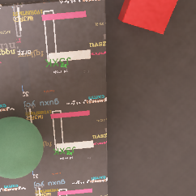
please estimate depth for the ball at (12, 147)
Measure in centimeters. Approximately 20.2 cm.
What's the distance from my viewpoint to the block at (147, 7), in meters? It's roughly 0.223 m from the lens.
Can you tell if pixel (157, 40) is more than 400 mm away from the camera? no
